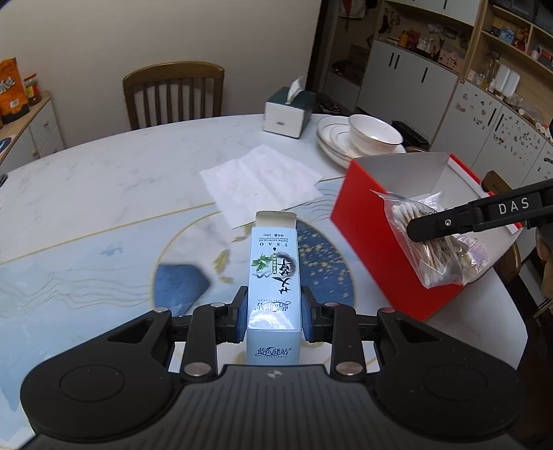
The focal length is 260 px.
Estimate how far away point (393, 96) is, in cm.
194.7
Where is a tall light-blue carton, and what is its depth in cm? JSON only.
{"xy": [273, 284], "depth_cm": 14.8}
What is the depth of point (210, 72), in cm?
92.0
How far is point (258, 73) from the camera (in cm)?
110.6
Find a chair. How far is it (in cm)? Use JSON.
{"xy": [173, 93], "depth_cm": 99.7}
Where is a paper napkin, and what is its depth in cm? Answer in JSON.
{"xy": [259, 180], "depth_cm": 42.2}
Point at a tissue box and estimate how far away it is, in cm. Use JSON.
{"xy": [287, 113], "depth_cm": 50.5}
